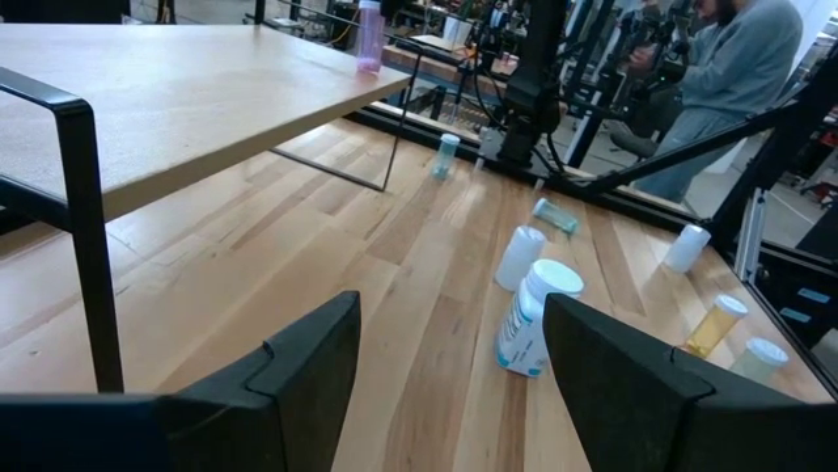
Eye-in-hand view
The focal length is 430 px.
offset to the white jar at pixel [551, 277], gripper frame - Right: 8.3 centimetres, down: 7.5 centimetres, forward: 18.3 centimetres
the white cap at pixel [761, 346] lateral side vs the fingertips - Right
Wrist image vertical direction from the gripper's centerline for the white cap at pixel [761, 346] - Down
